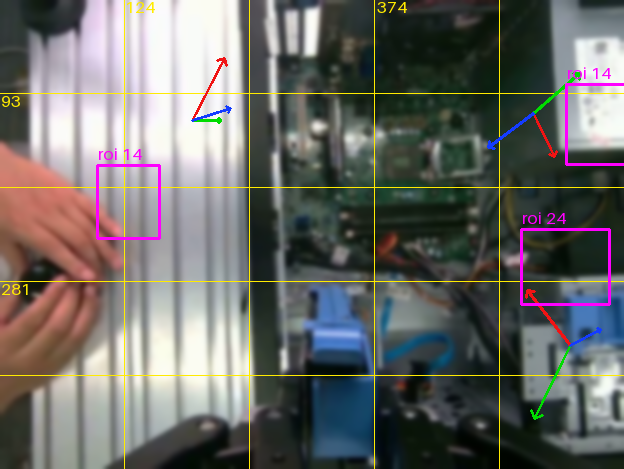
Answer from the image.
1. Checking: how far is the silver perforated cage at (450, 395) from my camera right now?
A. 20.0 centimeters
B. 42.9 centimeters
B
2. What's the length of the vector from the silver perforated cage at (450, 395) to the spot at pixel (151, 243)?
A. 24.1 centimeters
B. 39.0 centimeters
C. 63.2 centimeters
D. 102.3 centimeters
B
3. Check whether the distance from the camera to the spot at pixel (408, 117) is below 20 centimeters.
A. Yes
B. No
B
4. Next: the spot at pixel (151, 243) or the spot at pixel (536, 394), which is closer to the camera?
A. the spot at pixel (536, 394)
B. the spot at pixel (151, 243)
A
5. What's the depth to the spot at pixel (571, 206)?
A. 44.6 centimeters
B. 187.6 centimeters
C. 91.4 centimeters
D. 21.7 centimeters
A
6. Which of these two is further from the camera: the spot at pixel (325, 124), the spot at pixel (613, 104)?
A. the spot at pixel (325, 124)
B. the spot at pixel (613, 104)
A
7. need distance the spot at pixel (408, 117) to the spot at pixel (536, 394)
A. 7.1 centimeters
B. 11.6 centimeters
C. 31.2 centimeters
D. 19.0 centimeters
C
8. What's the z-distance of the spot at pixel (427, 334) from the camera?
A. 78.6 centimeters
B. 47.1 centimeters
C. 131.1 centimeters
B
